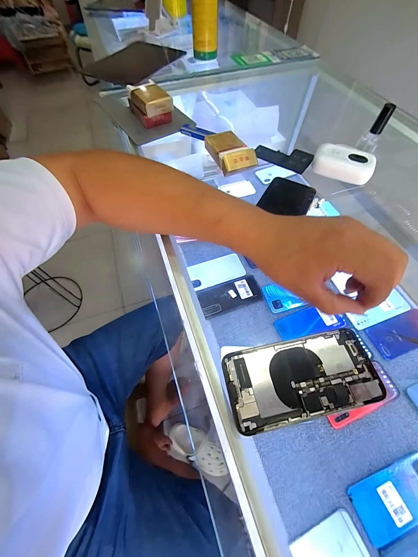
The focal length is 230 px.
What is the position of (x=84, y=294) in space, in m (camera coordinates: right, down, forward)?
(-0.698, 0.092, 1.263)

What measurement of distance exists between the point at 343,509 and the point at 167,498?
0.33 meters

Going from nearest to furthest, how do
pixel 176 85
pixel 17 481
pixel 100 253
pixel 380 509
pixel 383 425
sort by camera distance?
pixel 17 481, pixel 380 509, pixel 383 425, pixel 176 85, pixel 100 253

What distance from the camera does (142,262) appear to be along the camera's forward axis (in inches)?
65.80

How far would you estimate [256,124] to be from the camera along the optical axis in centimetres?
74.4

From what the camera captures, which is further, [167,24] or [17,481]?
[167,24]

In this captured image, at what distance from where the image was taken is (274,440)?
419 mm

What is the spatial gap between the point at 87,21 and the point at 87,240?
0.95 m

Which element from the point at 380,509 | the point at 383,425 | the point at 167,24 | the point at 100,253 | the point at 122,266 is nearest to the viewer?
the point at 380,509

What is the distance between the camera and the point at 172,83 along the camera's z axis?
540 millimetres

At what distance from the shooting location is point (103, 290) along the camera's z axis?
129.2 centimetres

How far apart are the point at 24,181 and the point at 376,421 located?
663 mm

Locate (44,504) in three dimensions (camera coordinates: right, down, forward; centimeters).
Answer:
(-17.0, 23.4, 23.4)

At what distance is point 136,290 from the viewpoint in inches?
66.86

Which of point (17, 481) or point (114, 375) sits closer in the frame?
point (17, 481)

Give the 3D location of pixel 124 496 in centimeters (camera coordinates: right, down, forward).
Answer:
(-16.8, 43.4, 44.9)

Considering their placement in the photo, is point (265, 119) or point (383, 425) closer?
point (383, 425)

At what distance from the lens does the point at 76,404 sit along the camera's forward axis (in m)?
0.36

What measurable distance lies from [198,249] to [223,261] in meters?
0.08

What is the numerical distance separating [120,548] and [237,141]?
73.6cm

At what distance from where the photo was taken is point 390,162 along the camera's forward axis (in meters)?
0.84

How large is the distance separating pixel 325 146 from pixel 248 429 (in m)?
0.41

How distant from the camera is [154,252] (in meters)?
1.67
